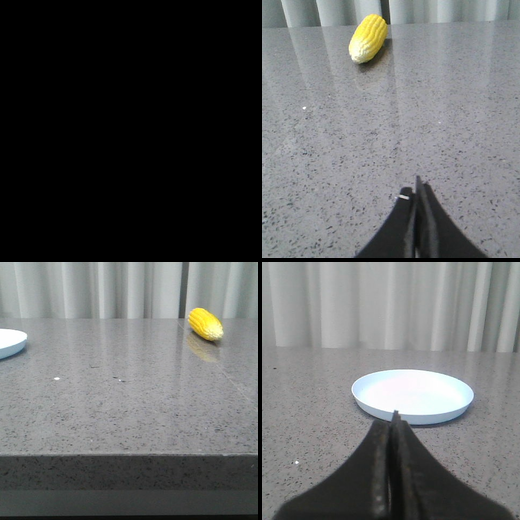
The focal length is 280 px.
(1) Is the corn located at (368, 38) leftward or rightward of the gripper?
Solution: left
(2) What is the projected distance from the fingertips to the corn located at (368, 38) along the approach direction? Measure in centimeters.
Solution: 36 centimetres
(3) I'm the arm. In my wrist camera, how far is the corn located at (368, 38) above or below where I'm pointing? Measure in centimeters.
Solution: up 5 centimetres
